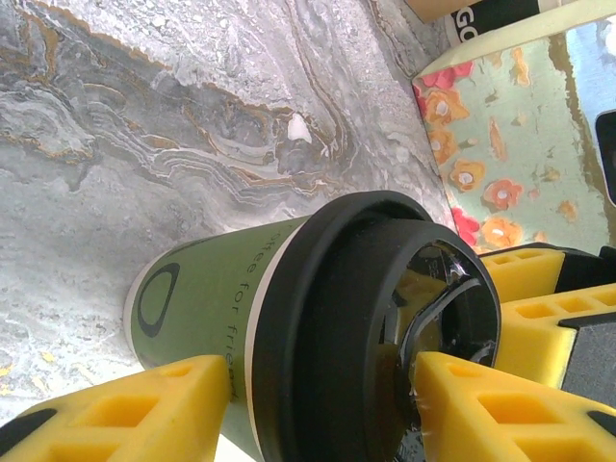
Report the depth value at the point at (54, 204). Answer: Its depth is about 0.139 meters.
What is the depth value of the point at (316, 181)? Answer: The camera is 0.250 meters from the point at (316, 181).
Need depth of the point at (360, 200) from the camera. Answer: Somewhere near 0.103 meters.
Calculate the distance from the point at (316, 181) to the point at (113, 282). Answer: Around 0.139 meters, point to point.
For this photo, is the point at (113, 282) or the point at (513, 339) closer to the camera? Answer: The point at (513, 339) is nearer the lens.
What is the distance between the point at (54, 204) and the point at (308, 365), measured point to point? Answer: It's about 0.117 meters.
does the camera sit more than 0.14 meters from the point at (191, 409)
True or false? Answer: false
